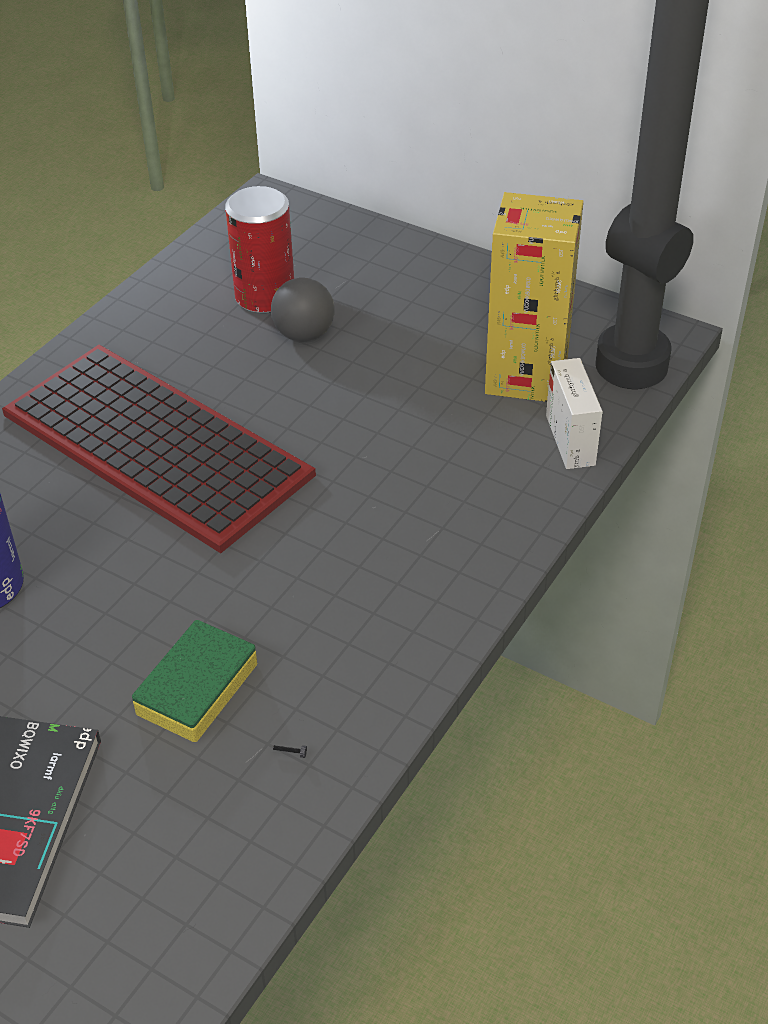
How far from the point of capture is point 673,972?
1755mm

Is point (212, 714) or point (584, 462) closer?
point (212, 714)

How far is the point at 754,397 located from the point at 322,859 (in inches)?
66.72

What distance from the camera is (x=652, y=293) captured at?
1.36 meters

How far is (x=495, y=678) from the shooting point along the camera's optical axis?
2.08 m

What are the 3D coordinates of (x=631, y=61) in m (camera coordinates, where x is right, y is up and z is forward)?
(0.243, 0.442, 1.383)

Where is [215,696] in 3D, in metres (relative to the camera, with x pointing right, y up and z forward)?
(-0.135, -0.148, 1.131)

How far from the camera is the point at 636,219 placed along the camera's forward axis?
131.1 centimetres

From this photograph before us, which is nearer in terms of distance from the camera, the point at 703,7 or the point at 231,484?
the point at 703,7

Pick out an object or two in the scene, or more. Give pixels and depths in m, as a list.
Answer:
- box (573,413): 1.299 m
- sponge (195,680): 1.142 m

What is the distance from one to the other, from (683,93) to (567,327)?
0.816ft

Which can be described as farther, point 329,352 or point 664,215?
point 329,352

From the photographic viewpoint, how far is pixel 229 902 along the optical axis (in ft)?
3.38

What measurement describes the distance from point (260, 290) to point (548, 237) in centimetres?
35.5

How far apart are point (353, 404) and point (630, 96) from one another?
1.355 feet

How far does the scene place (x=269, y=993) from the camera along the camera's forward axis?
1.74 metres

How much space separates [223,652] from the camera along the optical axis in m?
1.16

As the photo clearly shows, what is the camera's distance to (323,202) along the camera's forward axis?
167.8 cm
